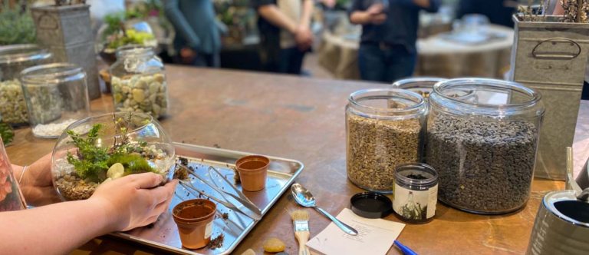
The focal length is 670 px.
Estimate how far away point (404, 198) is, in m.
1.12
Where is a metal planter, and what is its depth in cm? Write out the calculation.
Position in the image: (69, 38)
Endpoints: (47, 6), (100, 96)
Span in pixels = sqrt((100 - 47)**2 + (96 - 6)**2) = 104 px
Actual span ~ 27.0 cm
Depth = focal length * actual span / span in pixels = 670 * 27.0 / 104 = 173.9 cm
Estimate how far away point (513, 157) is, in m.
1.11
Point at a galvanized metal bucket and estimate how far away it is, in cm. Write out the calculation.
Position in the image: (554, 80)
Endpoints: (548, 17), (557, 178)
Span in pixels = sqrt((557 - 548)**2 + (178 - 17)**2) = 161 px
Actual span ~ 29.2 cm
Depth = focal length * actual span / span in pixels = 670 * 29.2 / 161 = 121.5 cm
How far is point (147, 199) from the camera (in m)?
1.07
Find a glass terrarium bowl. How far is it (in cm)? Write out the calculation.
Position in the image: (108, 152)
Endpoints: (51, 169), (166, 135)
Span in pixels = sqrt((166 - 51)**2 + (169 - 135)**2) = 120 px
Actual span ~ 20.4 cm
Depth = focal length * actual span / span in pixels = 670 * 20.4 / 120 = 113.9 cm
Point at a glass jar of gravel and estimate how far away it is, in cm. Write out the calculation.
Position in the image: (483, 143)
Endpoints: (482, 78), (486, 213)
Span in pixels = sqrt((486 - 482)**2 + (213 - 78)**2) = 135 px
Actual span ~ 22.7 cm
Depth = focal length * actual span / span in pixels = 670 * 22.7 / 135 = 112.7 cm
